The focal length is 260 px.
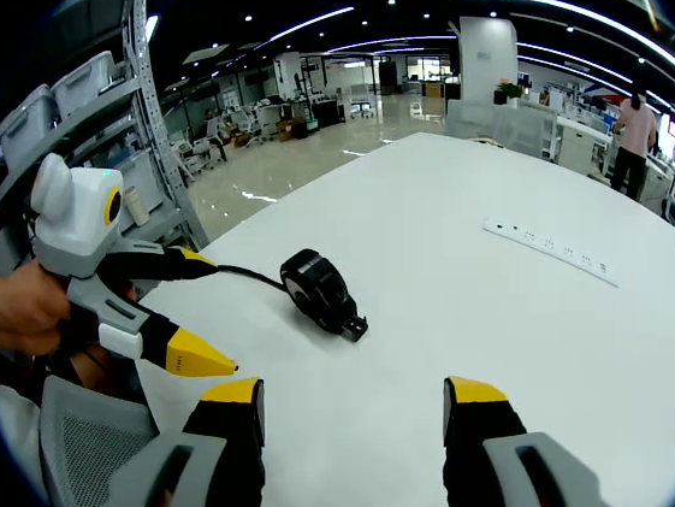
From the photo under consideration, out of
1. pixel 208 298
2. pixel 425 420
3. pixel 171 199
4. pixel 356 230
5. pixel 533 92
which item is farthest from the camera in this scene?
pixel 533 92

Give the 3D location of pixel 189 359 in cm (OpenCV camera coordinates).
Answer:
(-9.5, 6.6, 13.2)

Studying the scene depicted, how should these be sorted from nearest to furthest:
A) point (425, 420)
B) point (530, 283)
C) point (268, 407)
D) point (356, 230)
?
point (425, 420), point (268, 407), point (530, 283), point (356, 230)

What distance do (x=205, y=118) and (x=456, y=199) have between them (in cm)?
623.8

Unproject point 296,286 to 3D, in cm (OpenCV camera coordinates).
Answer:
(-4.5, 3.5, 27.3)

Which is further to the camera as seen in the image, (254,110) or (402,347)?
(254,110)

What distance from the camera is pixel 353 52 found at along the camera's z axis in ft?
16.056

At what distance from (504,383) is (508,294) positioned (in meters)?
0.131

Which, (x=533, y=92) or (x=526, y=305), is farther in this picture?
(x=533, y=92)

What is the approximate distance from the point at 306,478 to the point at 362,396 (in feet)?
0.340

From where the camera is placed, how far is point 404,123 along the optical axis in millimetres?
4376

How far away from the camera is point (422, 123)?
4303mm

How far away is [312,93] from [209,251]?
18.277 ft

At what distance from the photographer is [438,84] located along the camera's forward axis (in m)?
4.751

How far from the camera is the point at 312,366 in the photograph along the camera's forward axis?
0.857 feet

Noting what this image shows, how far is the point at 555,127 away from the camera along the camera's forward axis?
5.427 feet

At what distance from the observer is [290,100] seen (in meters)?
4.343

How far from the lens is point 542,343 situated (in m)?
0.216

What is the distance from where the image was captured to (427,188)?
539 mm

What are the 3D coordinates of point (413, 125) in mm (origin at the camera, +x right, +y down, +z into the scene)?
(1363, -2387, 4171)

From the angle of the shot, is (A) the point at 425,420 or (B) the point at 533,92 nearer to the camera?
(A) the point at 425,420

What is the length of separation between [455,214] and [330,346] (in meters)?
0.336

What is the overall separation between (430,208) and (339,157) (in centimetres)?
297.0
